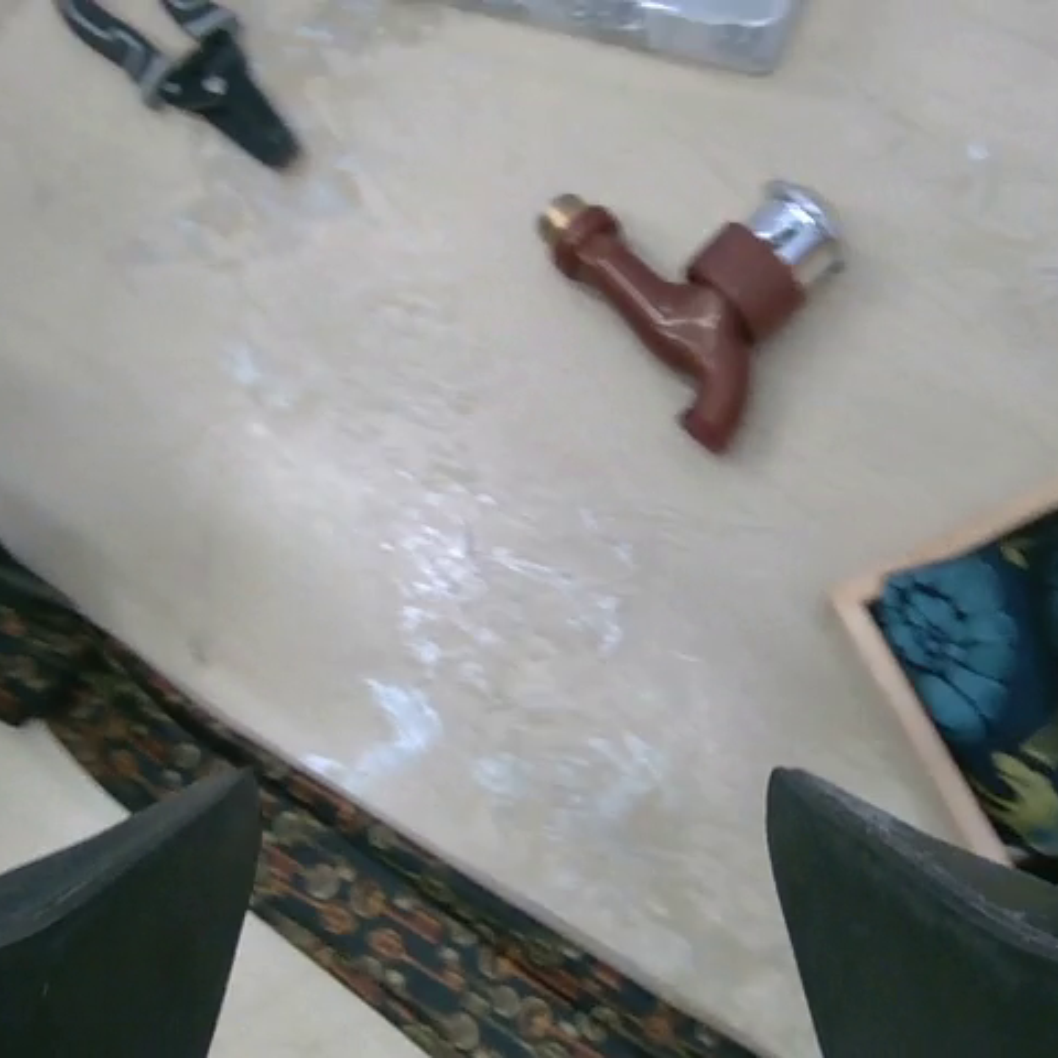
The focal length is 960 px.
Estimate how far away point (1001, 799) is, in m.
0.243
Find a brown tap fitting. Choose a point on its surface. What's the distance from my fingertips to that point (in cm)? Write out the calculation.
Where the fingertips would meet: at (510, 778), depth ≈ 14.6 cm
Brown tap fitting: at (706, 318), depth ≈ 31.8 cm
Forward = object depth − fingertip depth = 31.8 − 14.6 = 17.2 cm
Right of the fingertips ≈ 6.2 cm
Down from the fingertips ≈ -11.0 cm
Straight-line distance = √(forward² + right² + down²) = √(17.2² + 6.2² + (-11.0)²) = 21.3 cm
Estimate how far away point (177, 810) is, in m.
0.110
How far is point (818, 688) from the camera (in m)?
0.307
